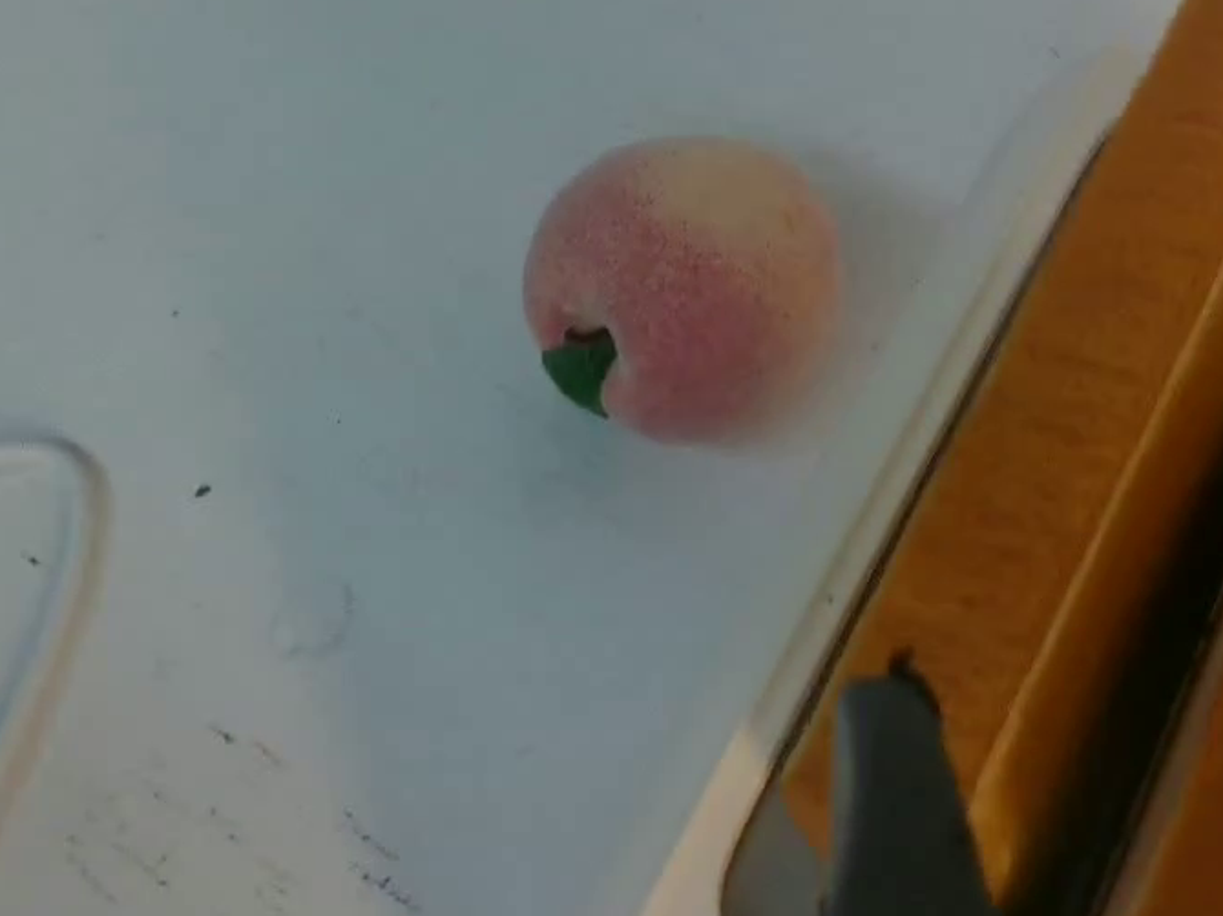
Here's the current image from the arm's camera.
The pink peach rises 0.074 m from the table.
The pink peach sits 0.393 m from the camera.
